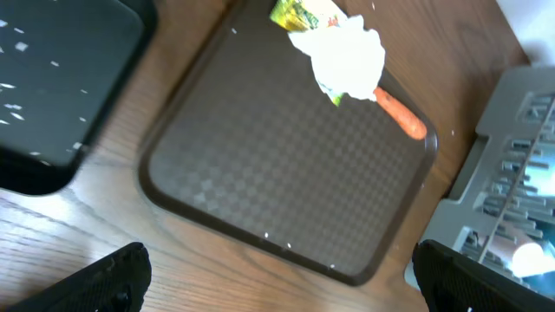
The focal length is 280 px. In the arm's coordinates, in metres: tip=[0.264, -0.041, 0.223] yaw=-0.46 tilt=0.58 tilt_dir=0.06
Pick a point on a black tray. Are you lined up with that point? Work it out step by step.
Black tray: at (293, 172)
Going straight down, the gripper lands at: (169, 153)
Offset right in the image: about 0.151 m
Offset up in the image: about -0.036 m
Image right, in the arm's axes = (cos(yaw), sin(yaw)) = (cos(-0.46), sin(-0.46)) = (0.896, -0.444)
Image up, in the arm's axes = (-sin(yaw), cos(yaw)) = (0.444, 0.896)
Move = offset right * image right + offset up * image up = 0.151 * (0.896, -0.444) + (-0.036) * (0.444, 0.896) = (0.119, -0.099) m
Goal = tip + move = (0.264, -0.041) + (0.119, -0.099) = (0.383, -0.140) m
Length of the move = sqrt(0.119^2 + (-0.099)^2) = 0.155 m
Lined up (within 0.02 m)? 0.155 >= 0.02, so no
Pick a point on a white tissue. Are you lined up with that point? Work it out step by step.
White tissue: at (343, 48)
Going straight down, the gripper lands at: (169, 153)
Offset right in the image: about 0.194 m
Offset up in the image: about 0.116 m
Image right, in the arm's axes = (cos(yaw), sin(yaw)) = (cos(-0.46), sin(-0.46)) = (0.896, -0.444)
Image up, in the arm's axes = (-sin(yaw), cos(yaw)) = (0.444, 0.896)
Move = offset right * image right + offset up * image up = 0.194 * (0.896, -0.444) + 0.116 * (0.444, 0.896) = (0.225, 0.018) m
Goal = tip + move = (0.264, -0.041) + (0.225, 0.018) = (0.489, -0.023) m
Length of the move = sqrt(0.225^2 + 0.018^2) = 0.226 m
Lined up (within 0.02 m)? 0.226 >= 0.02, so no
